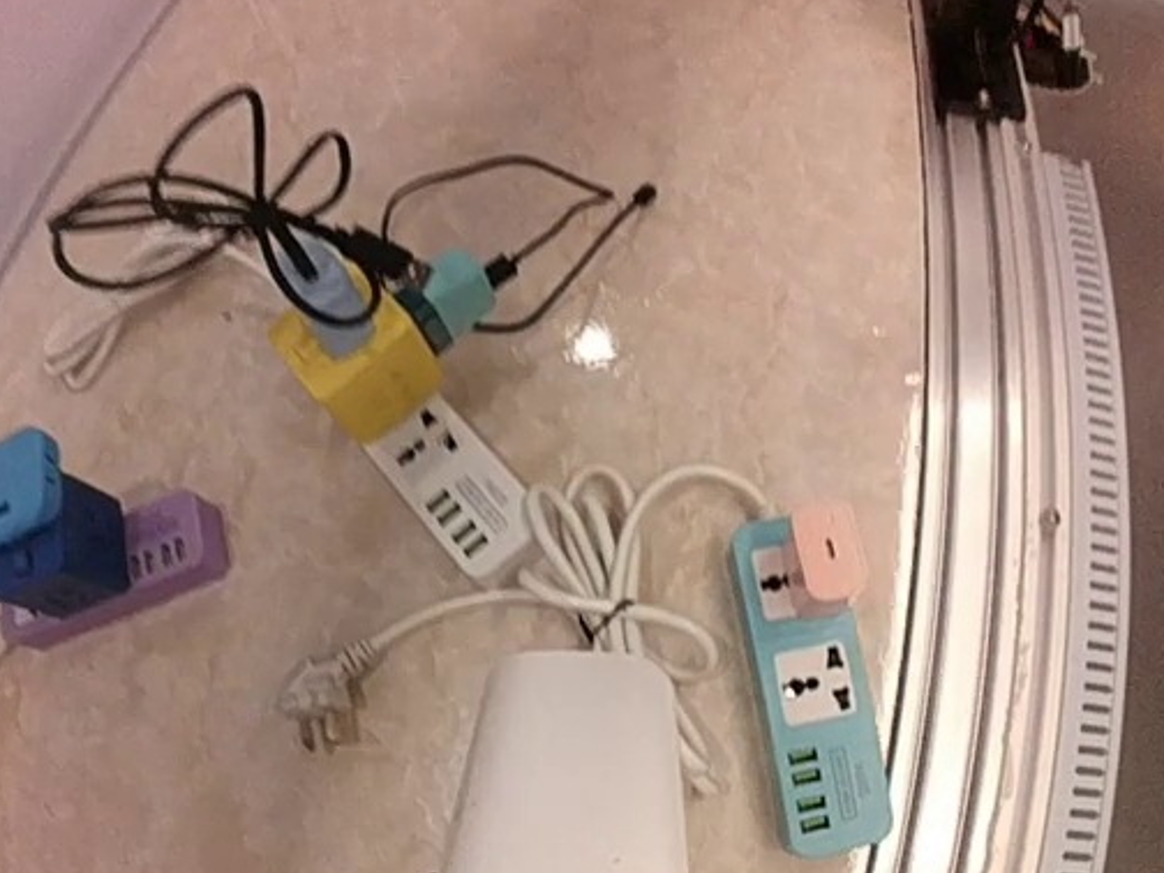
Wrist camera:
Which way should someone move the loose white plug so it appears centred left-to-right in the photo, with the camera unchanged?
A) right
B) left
A
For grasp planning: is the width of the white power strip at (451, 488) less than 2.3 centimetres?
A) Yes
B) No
B
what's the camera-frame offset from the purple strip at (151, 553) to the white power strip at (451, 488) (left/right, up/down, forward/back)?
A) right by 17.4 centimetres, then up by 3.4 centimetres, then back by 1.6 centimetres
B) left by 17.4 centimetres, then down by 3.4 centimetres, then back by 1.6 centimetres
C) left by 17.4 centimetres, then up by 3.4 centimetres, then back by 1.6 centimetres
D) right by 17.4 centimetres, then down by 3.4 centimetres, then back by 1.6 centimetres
A
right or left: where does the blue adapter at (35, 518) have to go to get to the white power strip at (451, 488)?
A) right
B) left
A
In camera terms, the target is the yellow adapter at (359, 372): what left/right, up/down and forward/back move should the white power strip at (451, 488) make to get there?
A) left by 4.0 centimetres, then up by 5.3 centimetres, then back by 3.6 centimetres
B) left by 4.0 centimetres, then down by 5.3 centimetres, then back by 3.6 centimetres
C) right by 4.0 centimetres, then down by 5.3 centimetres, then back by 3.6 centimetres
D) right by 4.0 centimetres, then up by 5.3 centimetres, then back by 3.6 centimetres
A
